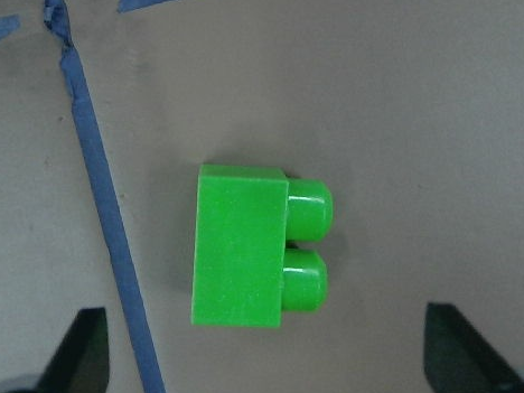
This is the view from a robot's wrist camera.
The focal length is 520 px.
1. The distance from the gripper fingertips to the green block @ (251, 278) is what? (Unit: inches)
approximately 2.2 inches
